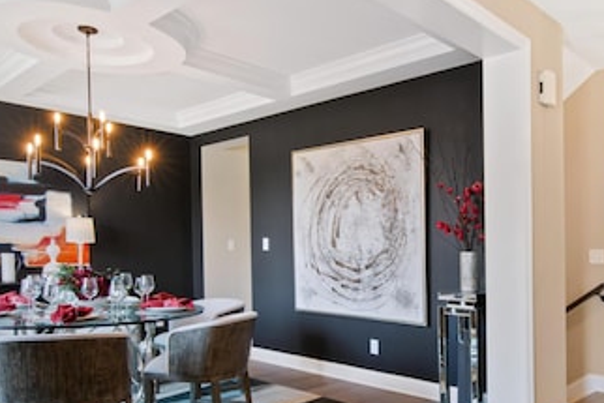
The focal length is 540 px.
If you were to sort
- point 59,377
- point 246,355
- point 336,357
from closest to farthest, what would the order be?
1. point 59,377
2. point 246,355
3. point 336,357

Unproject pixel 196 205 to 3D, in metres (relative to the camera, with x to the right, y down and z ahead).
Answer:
(-1.23, 0.08, 6.90)

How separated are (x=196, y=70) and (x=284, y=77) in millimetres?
771

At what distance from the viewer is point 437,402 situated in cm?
392

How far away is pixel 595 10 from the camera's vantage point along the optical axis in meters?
3.26

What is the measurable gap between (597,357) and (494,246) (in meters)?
1.81

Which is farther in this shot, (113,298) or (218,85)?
(218,85)

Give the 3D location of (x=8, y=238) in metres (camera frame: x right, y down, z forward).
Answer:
(-2.72, 0.39, 5.60)

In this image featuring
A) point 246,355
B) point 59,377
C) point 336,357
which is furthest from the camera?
point 336,357

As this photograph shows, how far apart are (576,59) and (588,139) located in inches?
26.0

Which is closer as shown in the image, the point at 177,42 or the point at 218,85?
the point at 177,42

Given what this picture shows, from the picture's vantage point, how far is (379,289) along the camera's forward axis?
4512mm

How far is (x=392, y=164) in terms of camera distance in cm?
447

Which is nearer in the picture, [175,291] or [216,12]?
[216,12]

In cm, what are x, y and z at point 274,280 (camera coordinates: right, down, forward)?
(-25, 83, 562)

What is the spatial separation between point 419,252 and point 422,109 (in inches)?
45.0

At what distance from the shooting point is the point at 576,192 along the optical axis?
14.0 ft

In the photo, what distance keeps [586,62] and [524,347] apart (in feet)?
8.14

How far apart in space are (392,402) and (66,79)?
4.02 m

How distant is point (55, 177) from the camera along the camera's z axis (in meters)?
5.98

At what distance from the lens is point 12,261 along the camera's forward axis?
18.1 feet

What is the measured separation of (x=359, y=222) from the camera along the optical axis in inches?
185

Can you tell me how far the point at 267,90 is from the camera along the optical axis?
5.08m
